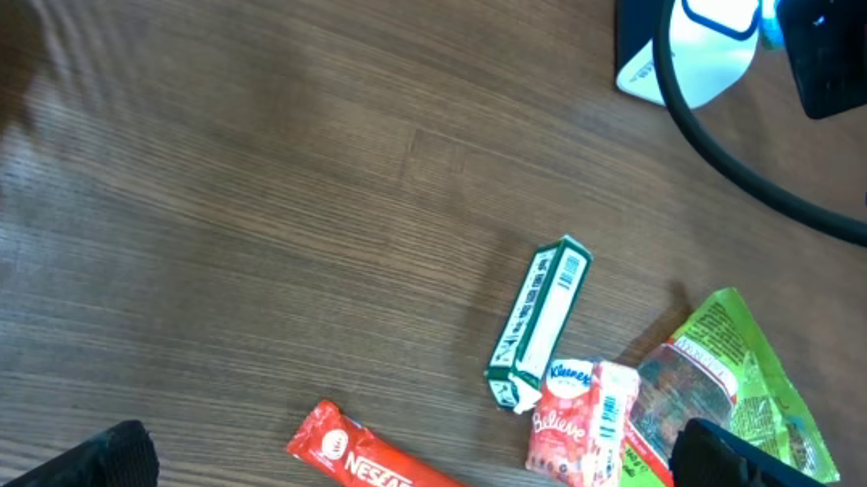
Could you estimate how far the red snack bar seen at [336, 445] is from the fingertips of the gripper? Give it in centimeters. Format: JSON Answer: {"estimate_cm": 19.4}
